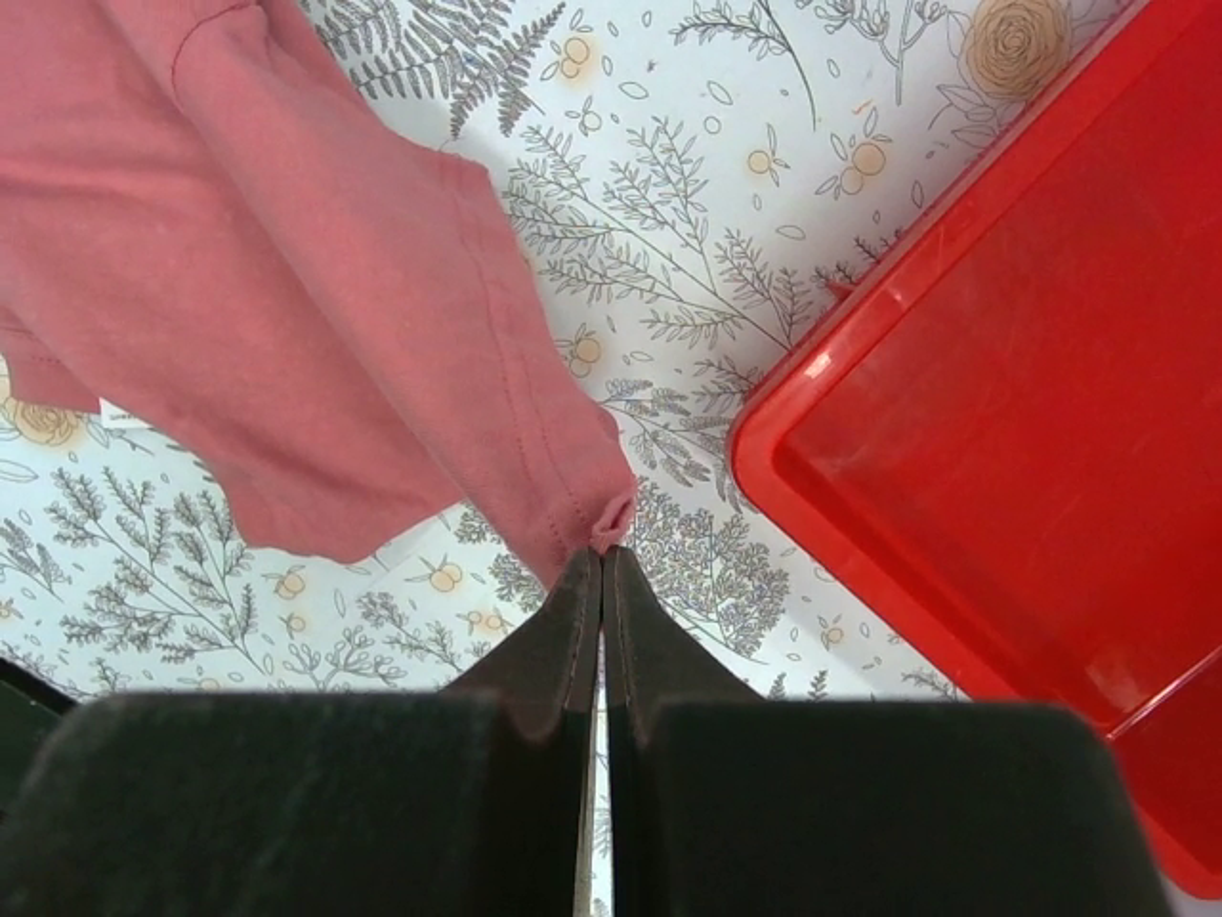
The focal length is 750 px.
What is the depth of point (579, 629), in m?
0.099
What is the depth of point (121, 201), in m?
0.259
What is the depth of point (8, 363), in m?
0.282
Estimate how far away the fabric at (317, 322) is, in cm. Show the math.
Physical size ≈ 18.7 cm
Edges: (317, 42), (317, 553)
Size in pixels = 553 - 42 = 511 px
Distance = focal length × physical size / size in pixels = 750 × 18.7 / 511 = 27.4 cm
